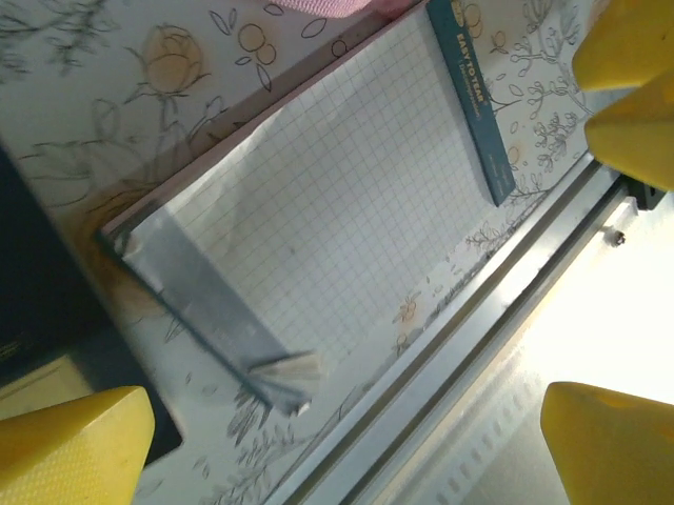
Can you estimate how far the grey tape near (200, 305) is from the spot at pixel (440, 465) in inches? ~7.3 in.
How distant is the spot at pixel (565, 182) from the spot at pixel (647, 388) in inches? ~11.3 in.
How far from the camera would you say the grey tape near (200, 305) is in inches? ~4.9 in.
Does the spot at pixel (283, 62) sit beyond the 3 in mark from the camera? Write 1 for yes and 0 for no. 1
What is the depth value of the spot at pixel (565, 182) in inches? ~9.4 in.
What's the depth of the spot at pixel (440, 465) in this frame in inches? ~9.3 in.
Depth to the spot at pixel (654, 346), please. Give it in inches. ~14.9 in.
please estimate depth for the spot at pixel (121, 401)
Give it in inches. ~3.2 in.
